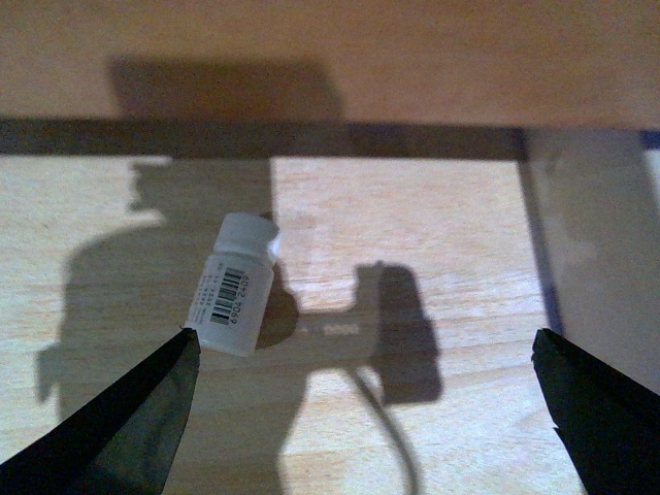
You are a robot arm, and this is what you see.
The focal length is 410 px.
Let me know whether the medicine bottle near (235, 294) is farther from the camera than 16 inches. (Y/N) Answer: N
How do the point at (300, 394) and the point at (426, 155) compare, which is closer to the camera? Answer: point at (300, 394)
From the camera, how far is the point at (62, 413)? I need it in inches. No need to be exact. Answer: 7
